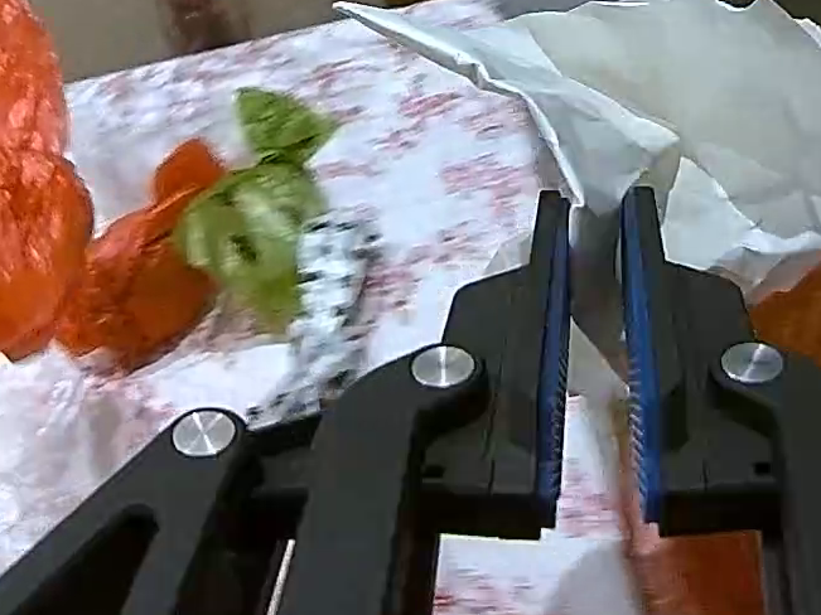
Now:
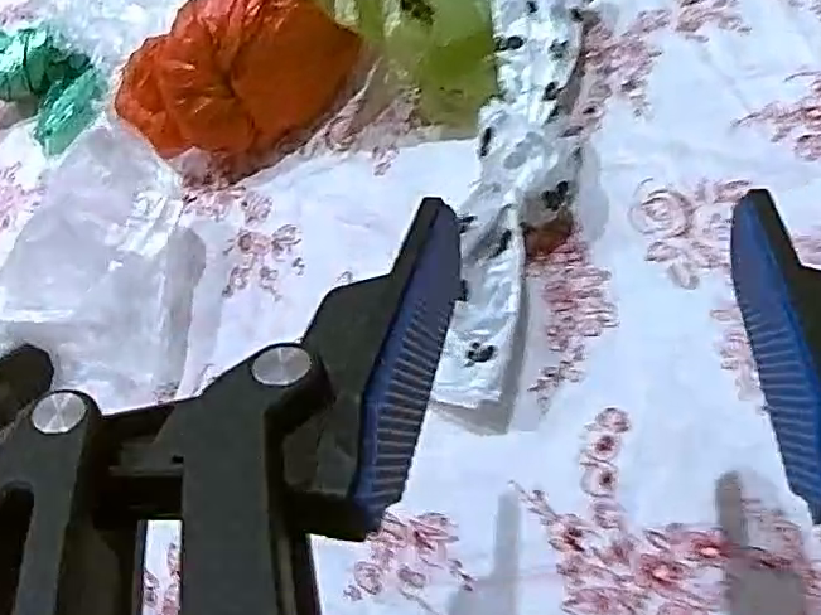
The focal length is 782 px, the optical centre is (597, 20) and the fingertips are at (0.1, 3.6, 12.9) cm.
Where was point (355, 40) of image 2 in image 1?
[205, 276]
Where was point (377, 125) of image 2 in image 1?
[227, 333]
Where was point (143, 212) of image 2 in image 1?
[58, 395]
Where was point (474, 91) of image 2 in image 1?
[289, 310]
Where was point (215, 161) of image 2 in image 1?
[116, 357]
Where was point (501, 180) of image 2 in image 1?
[304, 370]
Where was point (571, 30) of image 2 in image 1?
[356, 266]
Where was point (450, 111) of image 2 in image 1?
[275, 324]
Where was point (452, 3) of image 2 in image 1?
[271, 248]
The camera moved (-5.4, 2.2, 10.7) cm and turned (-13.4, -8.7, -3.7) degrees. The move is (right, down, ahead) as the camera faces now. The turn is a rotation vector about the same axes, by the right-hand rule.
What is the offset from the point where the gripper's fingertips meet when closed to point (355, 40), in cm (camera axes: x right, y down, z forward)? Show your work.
Same point in image 1: (205, 276)
Lens distortion: too large to triangulate
Depth by eye ≈ 27.5 cm
Right of the camera ≈ -8.8 cm
Down from the camera ≈ 0.7 cm
Offset = (right, down, depth) - fingertips = (-8.8, 0.7, 27.5) - (0.1, 3.6, 12.9) = (-8.9, -2.9, 14.6) cm
Between the fingers? no
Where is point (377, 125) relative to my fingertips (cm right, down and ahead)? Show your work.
Same point in image 1: (227, 333)
Lens distortion: too large to triangulate
Depth by eye ≈ 26.4 cm
Right of the camera ≈ -7.7 cm
Down from the camera ≈ 3.7 cm
Offset = (right, down, depth) - fingertips = (-7.7, 3.7, 26.4) - (0.1, 3.6, 12.9) = (-7.8, 0.1, 13.5) cm
Between the fingers? no
